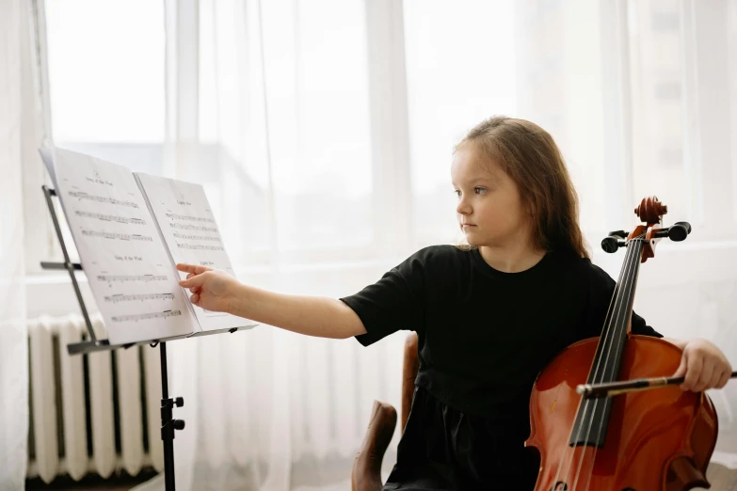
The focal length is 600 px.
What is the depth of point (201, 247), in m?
1.136
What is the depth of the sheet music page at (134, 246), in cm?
92.3
